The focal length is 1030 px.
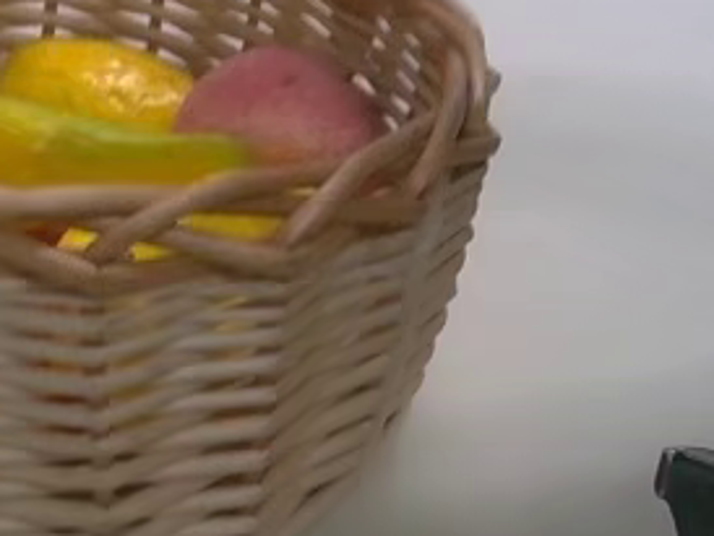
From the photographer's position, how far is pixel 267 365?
182 mm

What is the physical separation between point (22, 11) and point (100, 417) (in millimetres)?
183

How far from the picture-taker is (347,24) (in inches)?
11.84

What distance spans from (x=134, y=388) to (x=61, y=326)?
0.059 feet

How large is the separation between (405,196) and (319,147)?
0.09 metres

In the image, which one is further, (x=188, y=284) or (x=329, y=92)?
(x=329, y=92)

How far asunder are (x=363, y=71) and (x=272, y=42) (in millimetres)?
39

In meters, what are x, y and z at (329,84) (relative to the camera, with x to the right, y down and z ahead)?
(-0.008, -0.048, 0.284)

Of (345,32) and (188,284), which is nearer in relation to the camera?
(188,284)

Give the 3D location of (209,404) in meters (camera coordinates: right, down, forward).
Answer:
(-0.026, 0.024, 0.180)

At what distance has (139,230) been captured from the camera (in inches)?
6.12

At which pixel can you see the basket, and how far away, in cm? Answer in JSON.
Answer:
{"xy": [92, 383], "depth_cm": 16.9}

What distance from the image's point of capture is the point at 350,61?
11.89 inches

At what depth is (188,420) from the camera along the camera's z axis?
180 mm

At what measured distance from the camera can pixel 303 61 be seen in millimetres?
288

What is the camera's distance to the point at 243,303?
0.564 feet

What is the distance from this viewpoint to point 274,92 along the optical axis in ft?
0.91
